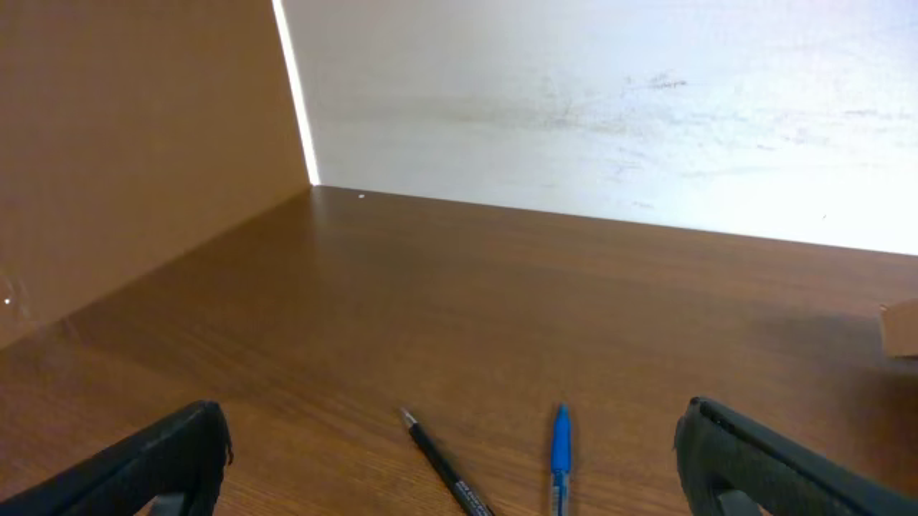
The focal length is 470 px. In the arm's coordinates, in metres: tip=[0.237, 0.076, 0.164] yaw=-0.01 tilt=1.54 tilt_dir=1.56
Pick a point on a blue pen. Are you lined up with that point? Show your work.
Blue pen: pixel (558, 452)
Going straight down, the gripper lands: below the image
Error right in the image ≈ 0.056 m
Error up in the image ≈ 0.129 m
Image right, in the arm's axes = (cos(yaw), sin(yaw)) = (cos(-0.01), sin(-0.01)) = (1.000, -0.010)
Image up, in the arm's axes = (-sin(yaw), cos(yaw)) = (0.010, 1.000)
Move = error right · image right + error up · image up = 0.056 · (1.000, -0.010) + 0.129 · (0.010, 1.000) = (0.057, 0.128) m
New position = tip + move = (0.237, 0.076) + (0.057, 0.128) = (0.294, 0.204) m
Distance to move = √(0.057² + 0.128²) = 0.140 m
Lined up (within 0.02 m)? 0.140 ≥ 0.02, so no
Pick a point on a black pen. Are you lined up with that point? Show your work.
Black pen: pixel (443, 466)
Going straight down, the gripper lands: below the image
Error right in the image ≈ -0.015 m
Error up in the image ≈ 0.125 m
Image right, in the arm's axes = (cos(yaw), sin(yaw)) = (cos(-0.01), sin(-0.01)) = (1.000, -0.010)
Image up, in the arm's axes = (-sin(yaw), cos(yaw)) = (0.010, 1.000)
Move = error right · image right + error up · image up = -0.015 · (1.000, -0.010) + 0.125 · (0.010, 1.000) = (-0.014, 0.125) m
New position = tip + move = (0.237, 0.076) + (-0.014, 0.125) = (0.223, 0.201) m
Distance to move = √((-0.014)² + 0.125²) = 0.126 m
Lined up (within 0.02 m)? 0.126 ≥ 0.02, so no
